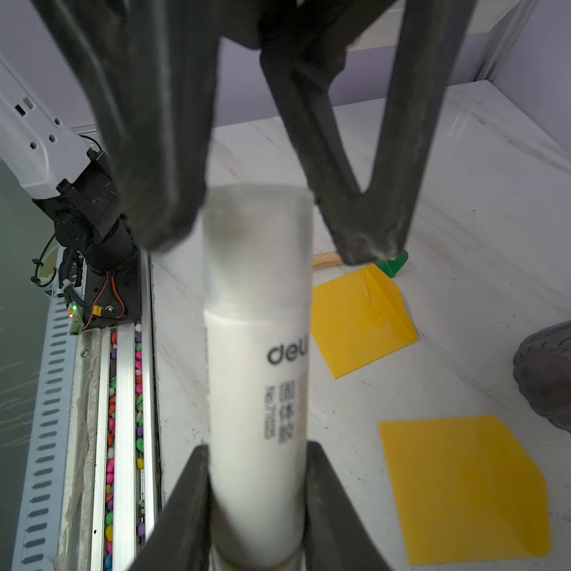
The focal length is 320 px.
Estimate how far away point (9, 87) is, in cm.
27.3
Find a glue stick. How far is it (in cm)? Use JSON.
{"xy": [256, 346], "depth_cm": 6.7}
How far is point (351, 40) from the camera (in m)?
0.09
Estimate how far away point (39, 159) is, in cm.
30.0
